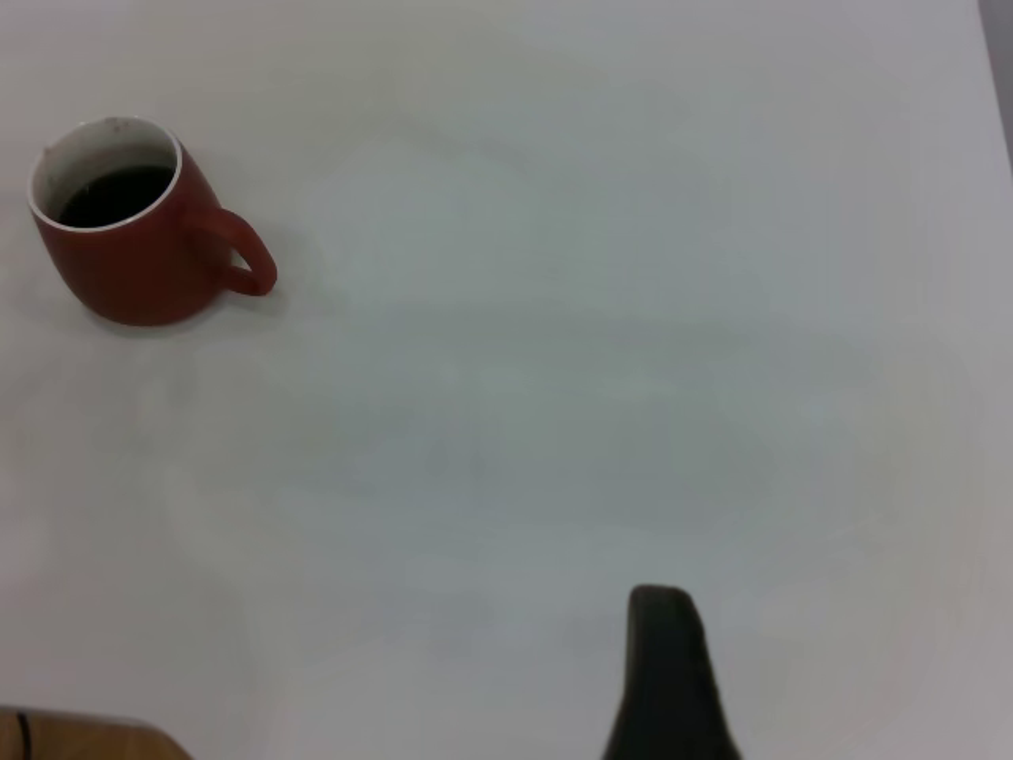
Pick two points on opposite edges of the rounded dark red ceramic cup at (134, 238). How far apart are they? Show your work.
Actual size ~ 9.6 cm
Edges: (73, 290), (204, 180)
Apparent size = sqrt((204 - 73)**2 + (290 - 180)**2) = 171 px
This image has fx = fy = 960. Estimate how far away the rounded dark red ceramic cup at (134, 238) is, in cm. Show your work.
Distance from the camera = focal length * actual size / apparent size = 960 * 9.6 / 171 = 53.9 cm
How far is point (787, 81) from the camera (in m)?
0.65
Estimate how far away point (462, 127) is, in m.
0.63
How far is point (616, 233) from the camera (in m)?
0.59
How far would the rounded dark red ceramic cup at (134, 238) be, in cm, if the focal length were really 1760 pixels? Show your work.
Distance from the camera = focal length * actual size / apparent size = 1760 * 9.6 / 171 = 98.8 cm
